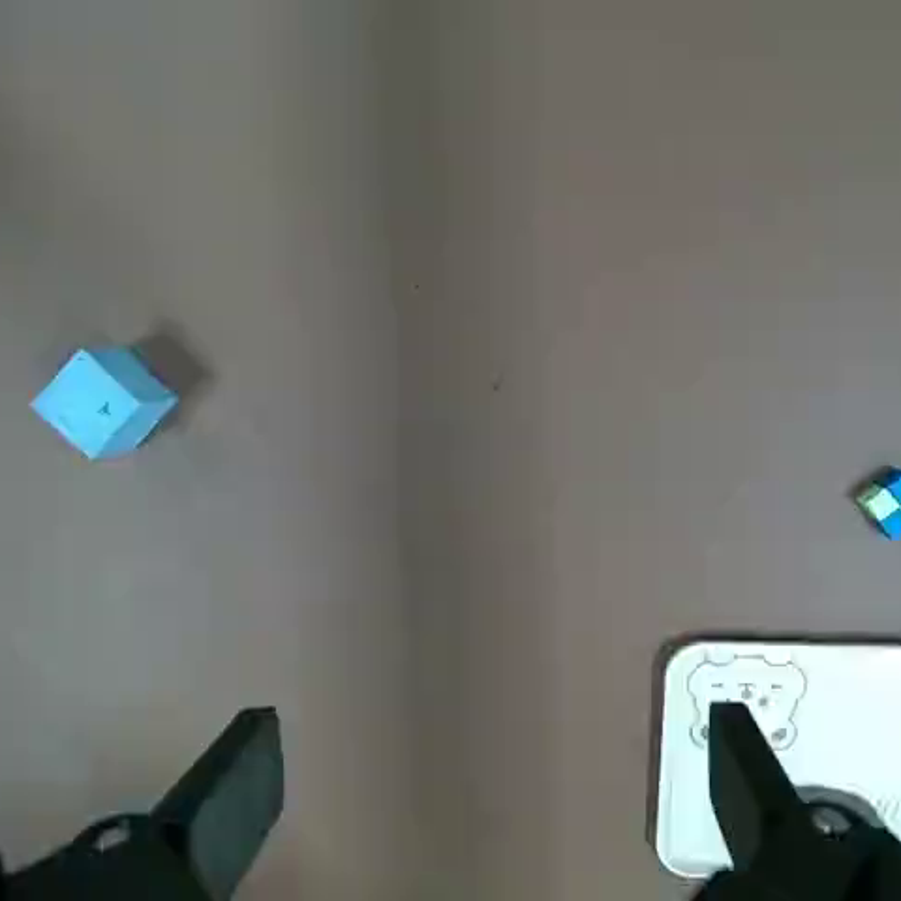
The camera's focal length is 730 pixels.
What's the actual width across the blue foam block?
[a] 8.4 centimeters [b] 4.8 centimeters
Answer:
a
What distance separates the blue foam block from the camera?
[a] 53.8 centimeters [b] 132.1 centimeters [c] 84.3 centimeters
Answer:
a
